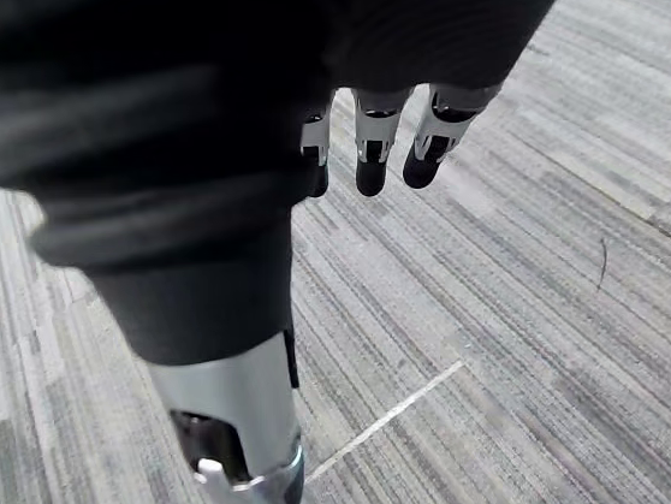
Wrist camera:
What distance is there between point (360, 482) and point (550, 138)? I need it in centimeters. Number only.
55.9
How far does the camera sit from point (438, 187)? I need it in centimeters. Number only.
59.5
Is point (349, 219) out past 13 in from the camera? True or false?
True
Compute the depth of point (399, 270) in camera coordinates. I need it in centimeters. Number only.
54.0
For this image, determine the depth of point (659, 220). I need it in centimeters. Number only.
49.5
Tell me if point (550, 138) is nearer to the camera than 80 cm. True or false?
True
